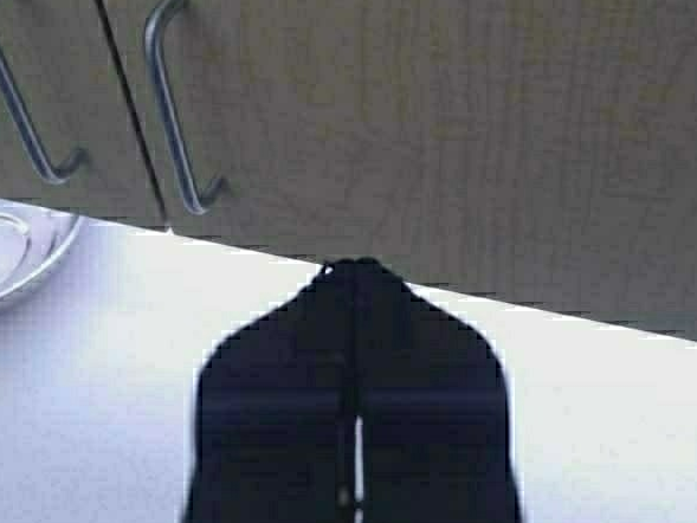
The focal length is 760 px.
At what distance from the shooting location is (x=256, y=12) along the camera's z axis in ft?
0.875

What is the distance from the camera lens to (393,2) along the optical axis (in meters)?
0.248

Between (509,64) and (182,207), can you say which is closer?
(509,64)

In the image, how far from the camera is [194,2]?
0.271m

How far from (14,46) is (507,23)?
0.201 m

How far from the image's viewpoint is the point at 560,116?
0.265 metres

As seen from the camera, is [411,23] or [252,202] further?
[252,202]

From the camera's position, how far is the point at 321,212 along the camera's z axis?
1.113 feet

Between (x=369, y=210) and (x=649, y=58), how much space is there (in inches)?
5.28

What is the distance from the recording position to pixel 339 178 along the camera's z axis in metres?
0.320

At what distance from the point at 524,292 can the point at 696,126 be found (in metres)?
0.115

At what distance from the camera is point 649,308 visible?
324 mm

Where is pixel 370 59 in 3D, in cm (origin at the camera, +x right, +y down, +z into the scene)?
(0.8, -7.2, 26.9)

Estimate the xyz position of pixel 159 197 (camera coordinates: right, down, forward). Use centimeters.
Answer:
(-9.1, -3.1, 36.8)

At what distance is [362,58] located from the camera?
269 millimetres

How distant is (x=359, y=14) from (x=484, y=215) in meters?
0.102

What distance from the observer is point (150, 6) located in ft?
0.914

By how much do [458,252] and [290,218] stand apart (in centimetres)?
7.8

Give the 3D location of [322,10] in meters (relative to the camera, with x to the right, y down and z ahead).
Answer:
(-0.009, -0.086, 0.258)
